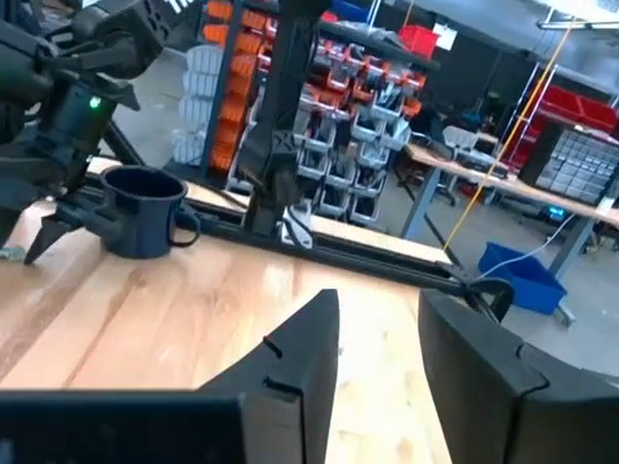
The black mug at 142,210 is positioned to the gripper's left.
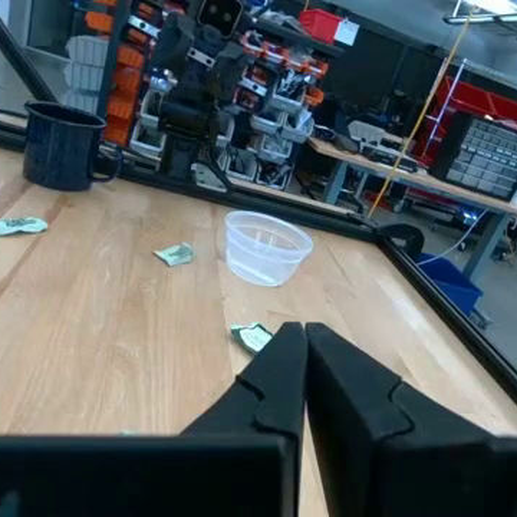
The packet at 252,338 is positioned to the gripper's left.
